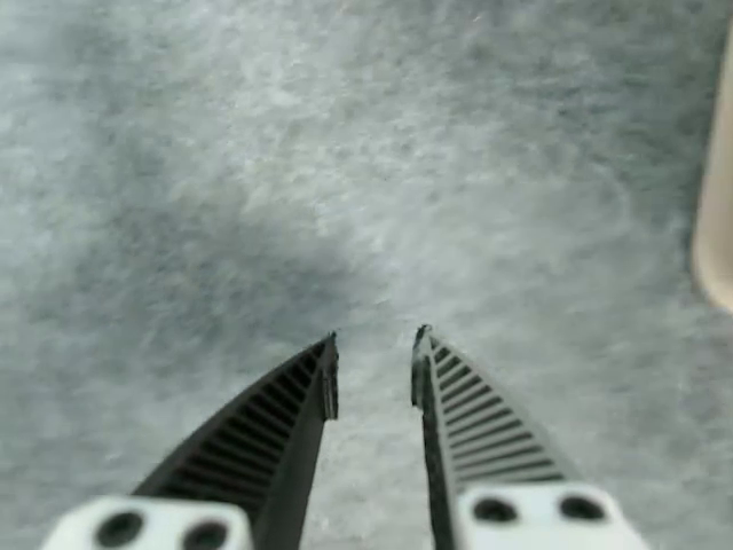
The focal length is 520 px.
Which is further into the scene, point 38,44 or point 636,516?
point 38,44
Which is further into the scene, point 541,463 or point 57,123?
point 57,123
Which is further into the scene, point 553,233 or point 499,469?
point 553,233
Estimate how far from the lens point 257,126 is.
approx. 16.7 centimetres
